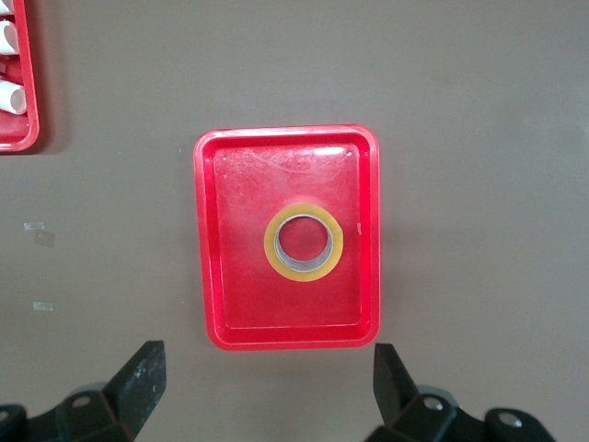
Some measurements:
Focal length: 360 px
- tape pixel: column 305, row 242
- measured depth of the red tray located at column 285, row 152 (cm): 53.6
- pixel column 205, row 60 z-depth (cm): 52.0
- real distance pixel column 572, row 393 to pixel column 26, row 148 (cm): 93.8
